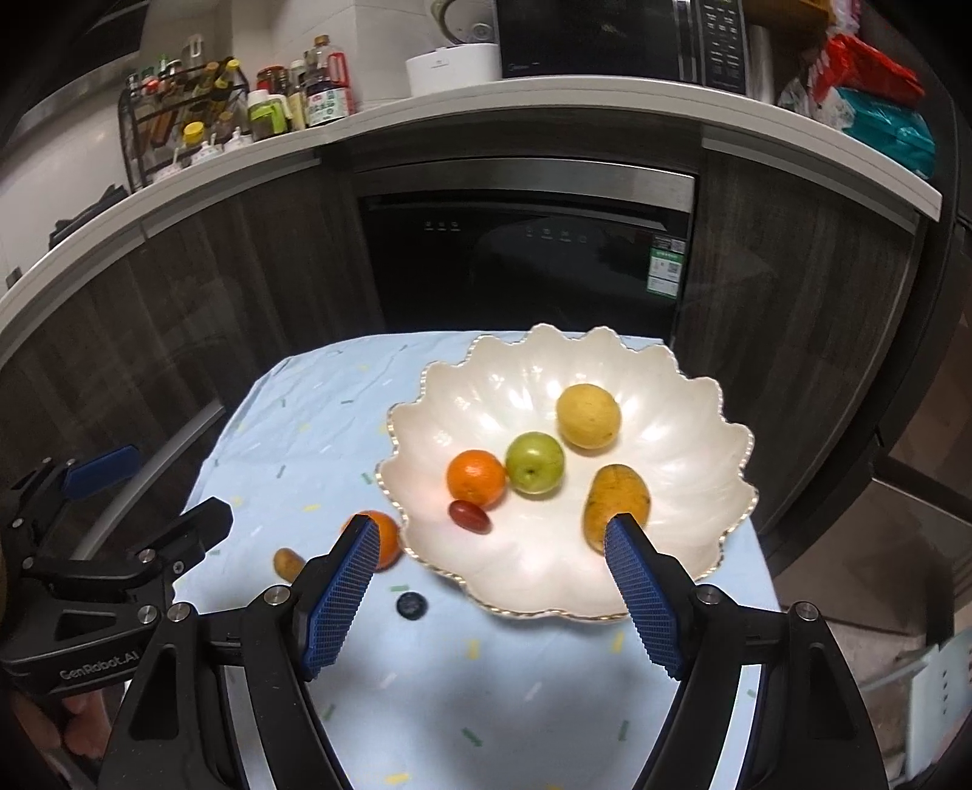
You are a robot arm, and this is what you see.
Operator: For a person standing opposite the camera and facing it, which side of the blueberry is the yellowish fruit at (588, 415) on from their point of view, left or right? Format: JSON
Robot: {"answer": "left"}
Operator: For a vector drawn from the yellowish fruit at (588, 415) to the blueberry in image coordinates, does its horizontal component point right or left? Format: JSON
Robot: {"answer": "left"}
